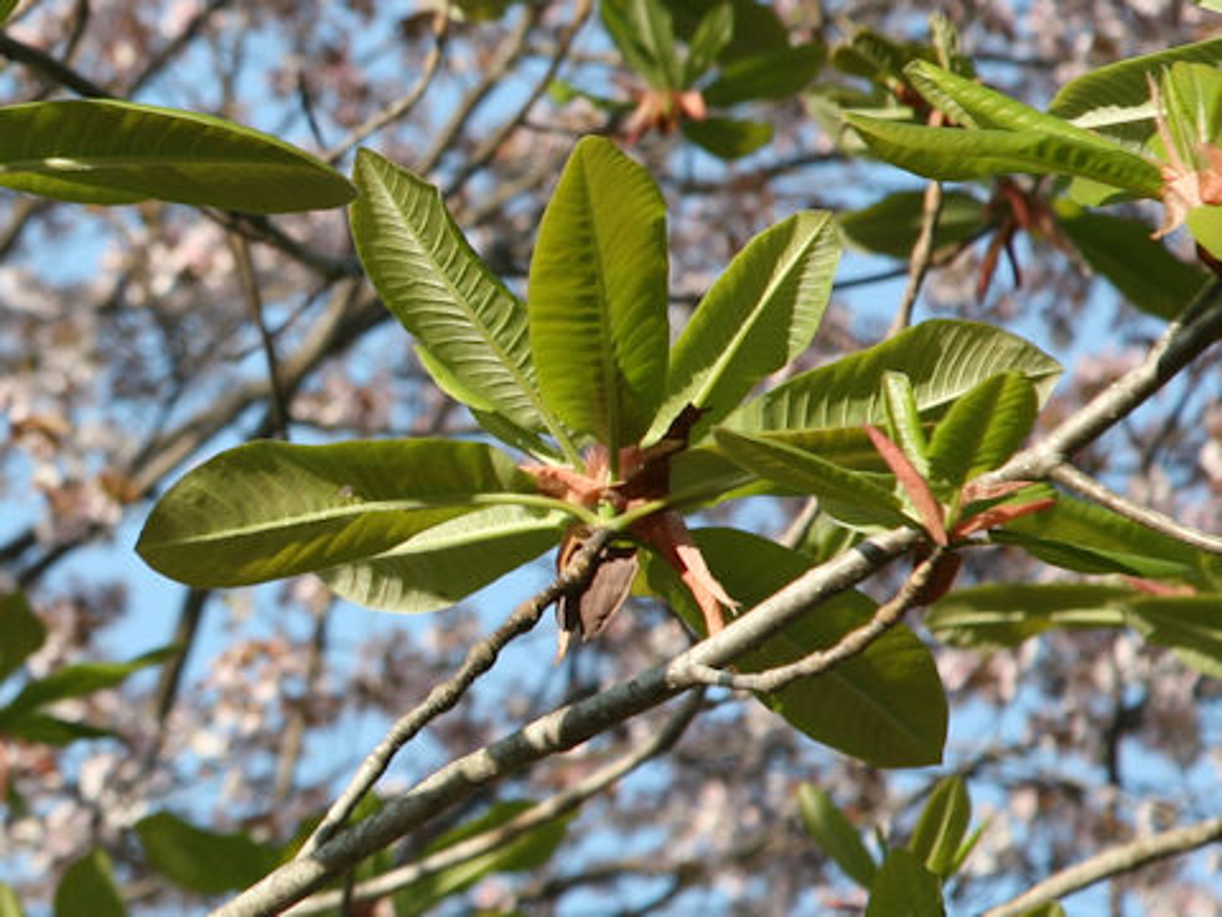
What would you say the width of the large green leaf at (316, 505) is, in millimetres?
49 millimetres.
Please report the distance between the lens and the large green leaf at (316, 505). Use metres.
0.915 metres.
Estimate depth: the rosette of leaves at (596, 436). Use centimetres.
94.4 centimetres.
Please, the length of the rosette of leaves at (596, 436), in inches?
14.7 inches.
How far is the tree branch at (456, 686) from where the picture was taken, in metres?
0.859 metres.
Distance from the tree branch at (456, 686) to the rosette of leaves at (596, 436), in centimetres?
14.1 centimetres.
